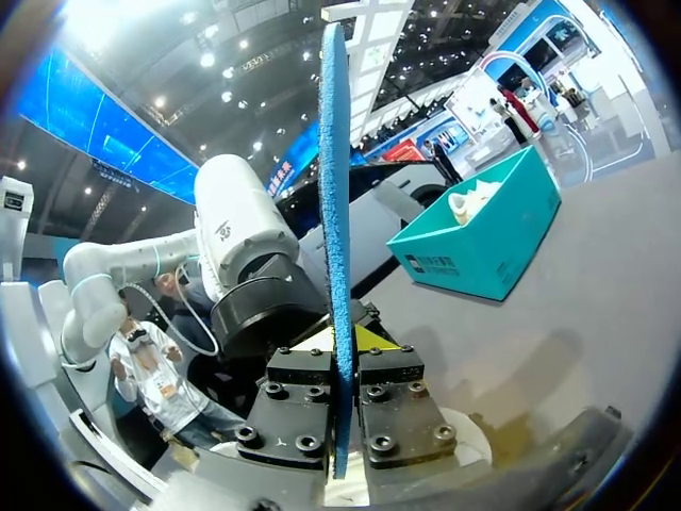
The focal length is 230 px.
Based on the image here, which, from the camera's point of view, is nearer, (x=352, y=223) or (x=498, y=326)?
(x=498, y=326)

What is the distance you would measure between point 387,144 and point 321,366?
7.598 meters

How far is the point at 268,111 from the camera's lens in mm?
5133

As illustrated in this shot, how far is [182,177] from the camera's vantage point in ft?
15.542

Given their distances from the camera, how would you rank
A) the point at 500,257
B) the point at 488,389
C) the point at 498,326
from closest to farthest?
the point at 488,389 → the point at 498,326 → the point at 500,257

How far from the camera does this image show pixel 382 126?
6845 millimetres

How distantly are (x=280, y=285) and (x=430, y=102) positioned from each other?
28.525 feet

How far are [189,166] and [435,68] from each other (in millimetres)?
8561

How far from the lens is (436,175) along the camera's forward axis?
282.9 cm

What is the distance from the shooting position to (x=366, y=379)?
0.073 m

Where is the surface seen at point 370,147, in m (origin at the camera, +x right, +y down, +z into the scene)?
(0.820, -3.170, 6.807)

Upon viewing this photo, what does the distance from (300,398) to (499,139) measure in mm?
6620

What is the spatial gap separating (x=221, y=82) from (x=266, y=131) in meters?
2.175

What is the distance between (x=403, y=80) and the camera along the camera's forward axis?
6.151 m

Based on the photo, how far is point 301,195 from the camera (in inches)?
104.75

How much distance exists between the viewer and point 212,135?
15.219ft

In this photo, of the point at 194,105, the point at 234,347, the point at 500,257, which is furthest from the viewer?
the point at 194,105

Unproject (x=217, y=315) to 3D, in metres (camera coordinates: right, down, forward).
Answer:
(-0.083, 0.046, 0.125)

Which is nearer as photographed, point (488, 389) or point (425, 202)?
point (488, 389)

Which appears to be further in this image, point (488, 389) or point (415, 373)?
point (488, 389)

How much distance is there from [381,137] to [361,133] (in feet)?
2.260

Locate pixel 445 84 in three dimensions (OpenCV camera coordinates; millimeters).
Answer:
(3686, -5934, 6175)

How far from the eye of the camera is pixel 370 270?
2.670m
